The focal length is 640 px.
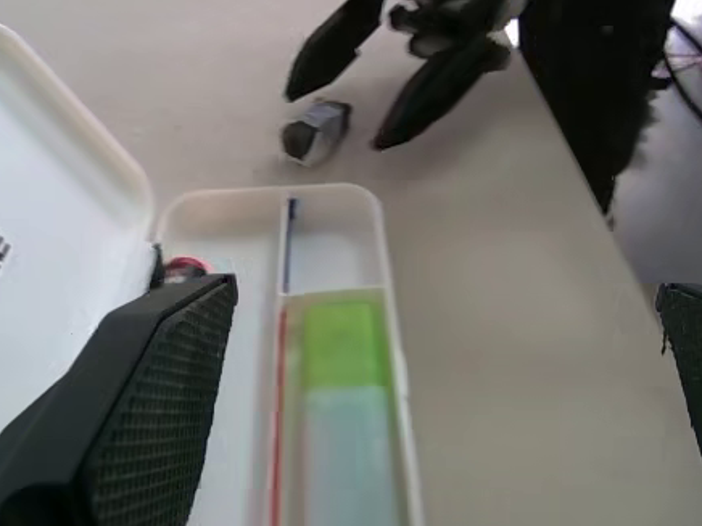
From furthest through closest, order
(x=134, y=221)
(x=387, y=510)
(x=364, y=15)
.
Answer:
(x=364, y=15) → (x=134, y=221) → (x=387, y=510)

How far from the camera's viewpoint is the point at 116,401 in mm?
65

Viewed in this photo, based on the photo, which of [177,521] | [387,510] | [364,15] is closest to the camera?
[177,521]

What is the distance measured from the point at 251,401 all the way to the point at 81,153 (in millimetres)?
103

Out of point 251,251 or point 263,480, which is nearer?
point 263,480

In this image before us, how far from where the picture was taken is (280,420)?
0.20 m

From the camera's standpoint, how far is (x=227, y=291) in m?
0.10

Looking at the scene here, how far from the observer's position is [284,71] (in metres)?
0.36

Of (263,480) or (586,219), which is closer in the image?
(263,480)

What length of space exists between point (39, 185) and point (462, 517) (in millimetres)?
159

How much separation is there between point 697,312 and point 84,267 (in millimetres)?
175

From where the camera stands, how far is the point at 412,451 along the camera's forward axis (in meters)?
0.19

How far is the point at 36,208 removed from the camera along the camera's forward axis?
0.20 m

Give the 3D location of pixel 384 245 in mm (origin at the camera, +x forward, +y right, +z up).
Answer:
(248, 13, 7)

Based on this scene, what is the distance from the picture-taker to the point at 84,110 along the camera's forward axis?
0.736 feet

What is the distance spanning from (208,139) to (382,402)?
0.18 meters

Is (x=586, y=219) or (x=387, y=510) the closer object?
(x=387, y=510)

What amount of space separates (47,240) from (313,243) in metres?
0.10

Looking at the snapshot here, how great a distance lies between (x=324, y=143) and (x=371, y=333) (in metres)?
0.12

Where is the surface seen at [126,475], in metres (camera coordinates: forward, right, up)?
(0.066, -0.023, -0.021)

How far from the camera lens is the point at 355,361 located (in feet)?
0.66

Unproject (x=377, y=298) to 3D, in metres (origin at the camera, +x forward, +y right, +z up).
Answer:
(0.219, 0.009, -0.012)

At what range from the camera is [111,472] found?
6.3 centimetres
